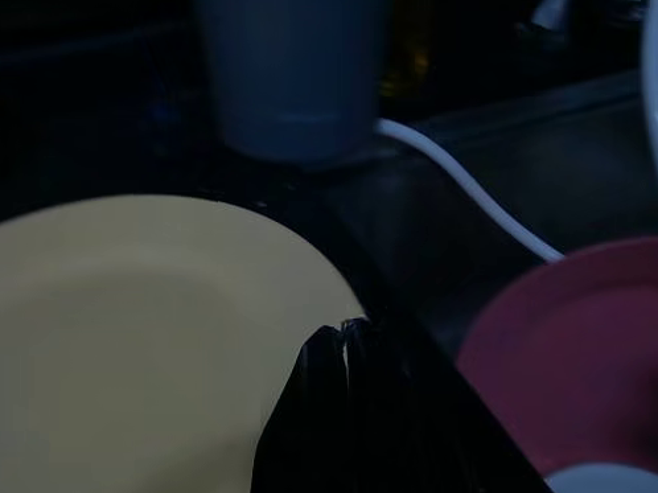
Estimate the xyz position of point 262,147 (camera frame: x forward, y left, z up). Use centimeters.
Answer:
(31.1, 3.9, 5.8)

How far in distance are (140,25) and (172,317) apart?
254mm

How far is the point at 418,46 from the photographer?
0.38m

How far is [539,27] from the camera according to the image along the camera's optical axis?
44.9cm

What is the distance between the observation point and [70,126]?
36.6 cm

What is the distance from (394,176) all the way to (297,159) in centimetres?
8.5

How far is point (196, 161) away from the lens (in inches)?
13.08

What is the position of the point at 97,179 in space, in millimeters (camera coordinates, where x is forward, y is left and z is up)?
(318, 141, 41)

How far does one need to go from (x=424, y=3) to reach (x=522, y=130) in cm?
13.2

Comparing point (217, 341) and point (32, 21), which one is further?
point (32, 21)

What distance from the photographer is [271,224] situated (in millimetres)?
199

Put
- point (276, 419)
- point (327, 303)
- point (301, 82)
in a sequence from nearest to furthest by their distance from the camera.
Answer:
point (276, 419)
point (327, 303)
point (301, 82)

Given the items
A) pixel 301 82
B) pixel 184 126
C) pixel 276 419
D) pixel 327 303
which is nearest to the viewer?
pixel 276 419

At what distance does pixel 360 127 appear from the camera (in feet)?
1.08

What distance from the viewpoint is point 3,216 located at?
292 mm

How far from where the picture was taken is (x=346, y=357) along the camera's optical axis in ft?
0.29

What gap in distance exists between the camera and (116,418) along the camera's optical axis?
170 millimetres

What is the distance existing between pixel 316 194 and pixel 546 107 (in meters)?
0.24

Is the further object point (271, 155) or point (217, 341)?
point (271, 155)

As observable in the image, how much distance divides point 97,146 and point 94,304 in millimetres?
178

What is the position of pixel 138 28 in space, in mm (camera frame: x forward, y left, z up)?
(364, 133, 153)

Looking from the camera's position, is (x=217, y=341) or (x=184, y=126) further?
(x=184, y=126)

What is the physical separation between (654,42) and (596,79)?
184 millimetres
